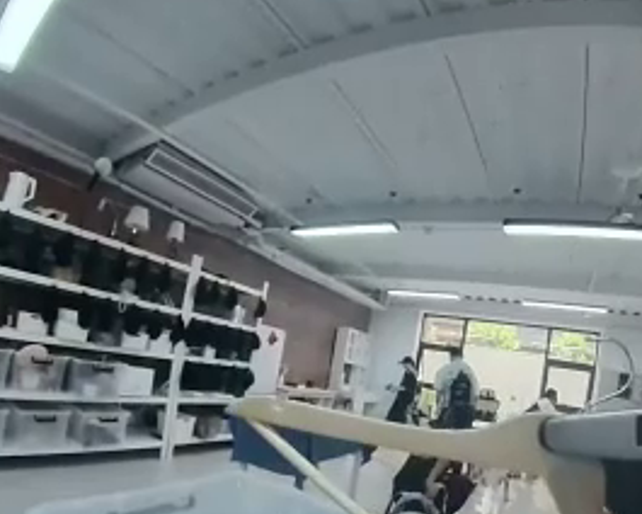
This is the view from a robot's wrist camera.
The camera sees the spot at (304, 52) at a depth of 2149 millimeters.
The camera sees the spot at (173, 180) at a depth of 3472 millimeters.
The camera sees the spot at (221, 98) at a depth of 2507 millimeters.
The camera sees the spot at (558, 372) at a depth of 4202 millimeters.
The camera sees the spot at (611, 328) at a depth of 4151 millimeters.
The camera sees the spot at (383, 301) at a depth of 5450 millimeters.
